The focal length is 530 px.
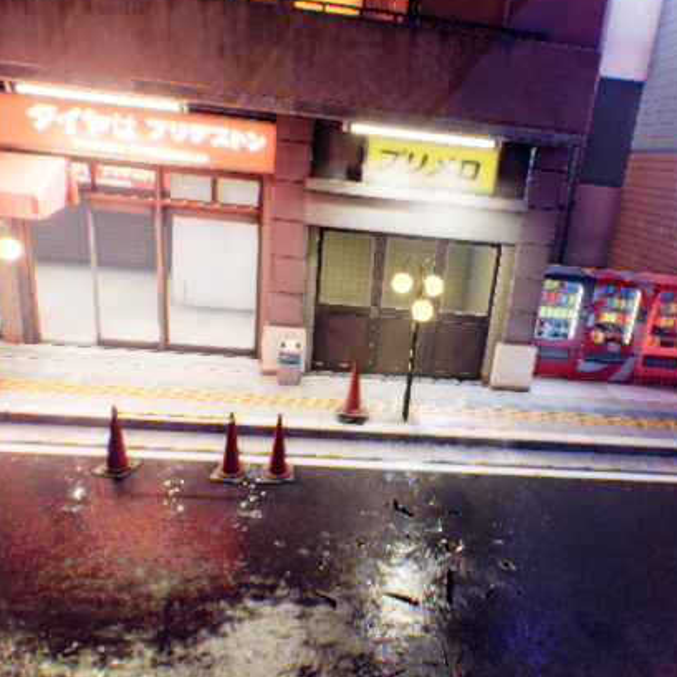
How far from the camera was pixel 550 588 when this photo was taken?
5.22 metres

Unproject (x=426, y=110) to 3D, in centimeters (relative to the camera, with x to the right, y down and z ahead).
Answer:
(120, -308, 692)

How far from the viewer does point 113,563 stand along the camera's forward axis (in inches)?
216

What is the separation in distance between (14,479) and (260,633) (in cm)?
370

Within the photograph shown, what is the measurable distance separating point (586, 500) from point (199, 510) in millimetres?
4767

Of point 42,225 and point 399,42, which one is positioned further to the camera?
point 42,225

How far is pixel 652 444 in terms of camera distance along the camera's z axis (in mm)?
7622

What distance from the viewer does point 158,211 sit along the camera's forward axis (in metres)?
9.11

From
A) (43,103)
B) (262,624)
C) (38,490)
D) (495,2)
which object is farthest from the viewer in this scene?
(43,103)

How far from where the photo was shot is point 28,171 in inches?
326

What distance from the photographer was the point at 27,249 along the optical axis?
374 inches

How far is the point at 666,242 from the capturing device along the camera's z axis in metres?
10.5

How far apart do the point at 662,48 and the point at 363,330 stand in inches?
382

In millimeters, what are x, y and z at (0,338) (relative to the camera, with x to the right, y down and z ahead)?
(-5744, -28, 10069)

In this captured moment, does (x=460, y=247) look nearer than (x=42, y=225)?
Yes

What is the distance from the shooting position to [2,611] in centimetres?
497

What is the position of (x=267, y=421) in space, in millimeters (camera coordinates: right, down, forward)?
(-957, 1163, 7789)

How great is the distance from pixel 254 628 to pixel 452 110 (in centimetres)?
637

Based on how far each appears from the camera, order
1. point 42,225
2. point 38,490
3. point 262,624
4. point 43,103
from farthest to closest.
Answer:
point 42,225 → point 43,103 → point 38,490 → point 262,624

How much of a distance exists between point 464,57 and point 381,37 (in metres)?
1.11

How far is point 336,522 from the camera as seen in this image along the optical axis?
611 cm

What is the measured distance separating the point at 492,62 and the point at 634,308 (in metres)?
5.35

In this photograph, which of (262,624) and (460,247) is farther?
(460,247)
